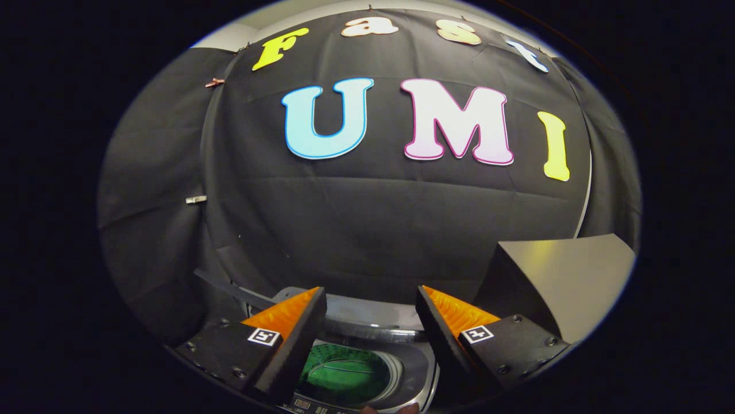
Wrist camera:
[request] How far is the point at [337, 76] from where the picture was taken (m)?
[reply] About 0.459 metres.
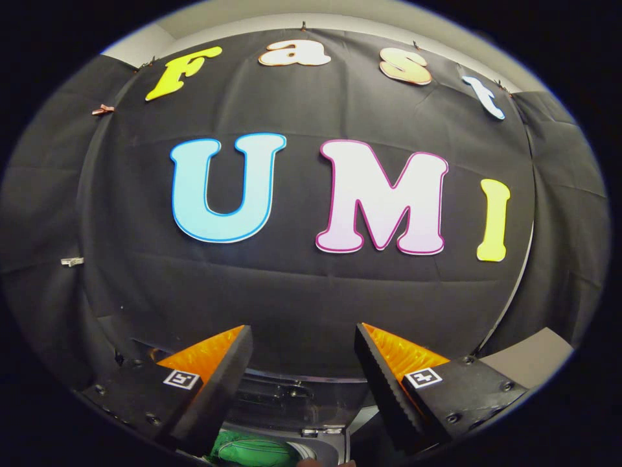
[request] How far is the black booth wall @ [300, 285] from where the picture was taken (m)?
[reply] About 0.518 metres.
